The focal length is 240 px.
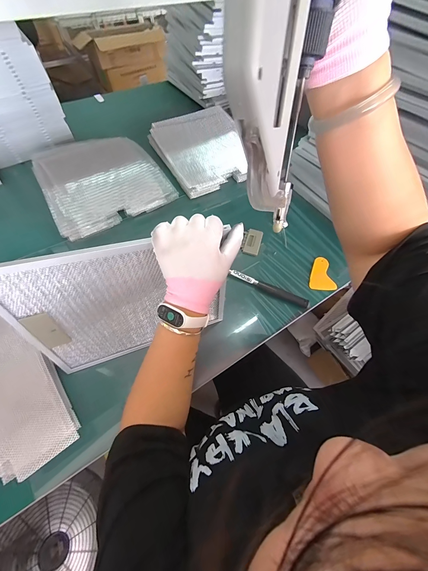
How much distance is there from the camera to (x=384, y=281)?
26.5 centimetres

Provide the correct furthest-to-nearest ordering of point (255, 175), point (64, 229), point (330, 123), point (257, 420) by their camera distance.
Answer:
point (64, 229)
point (257, 420)
point (330, 123)
point (255, 175)

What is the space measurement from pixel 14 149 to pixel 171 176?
477mm

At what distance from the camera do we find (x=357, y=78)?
0.200m

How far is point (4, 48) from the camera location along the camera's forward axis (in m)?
0.583

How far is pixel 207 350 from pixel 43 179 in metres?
0.810

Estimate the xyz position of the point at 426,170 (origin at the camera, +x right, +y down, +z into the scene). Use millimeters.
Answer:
(433, -234, 489)

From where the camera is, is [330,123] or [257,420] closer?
[330,123]

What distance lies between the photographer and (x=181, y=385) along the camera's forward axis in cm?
34.2

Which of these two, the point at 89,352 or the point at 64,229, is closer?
the point at 89,352

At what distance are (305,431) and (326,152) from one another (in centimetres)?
31.2

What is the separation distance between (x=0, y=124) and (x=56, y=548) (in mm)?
1209

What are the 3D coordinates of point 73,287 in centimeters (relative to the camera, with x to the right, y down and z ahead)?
(-20.4, 0.3, 34.8)

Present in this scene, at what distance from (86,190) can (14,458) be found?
58.8 centimetres

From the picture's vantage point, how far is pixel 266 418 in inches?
12.70

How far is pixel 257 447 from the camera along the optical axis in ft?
0.923

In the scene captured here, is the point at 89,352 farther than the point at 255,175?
Yes

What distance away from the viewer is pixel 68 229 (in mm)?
603

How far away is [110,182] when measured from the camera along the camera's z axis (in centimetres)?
66.7

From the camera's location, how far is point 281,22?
12.1cm

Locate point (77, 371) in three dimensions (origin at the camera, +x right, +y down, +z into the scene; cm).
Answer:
(-28.5, 17.9, 50.1)

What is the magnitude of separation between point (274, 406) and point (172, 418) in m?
0.144

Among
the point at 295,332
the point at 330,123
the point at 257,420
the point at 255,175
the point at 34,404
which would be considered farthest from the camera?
the point at 295,332
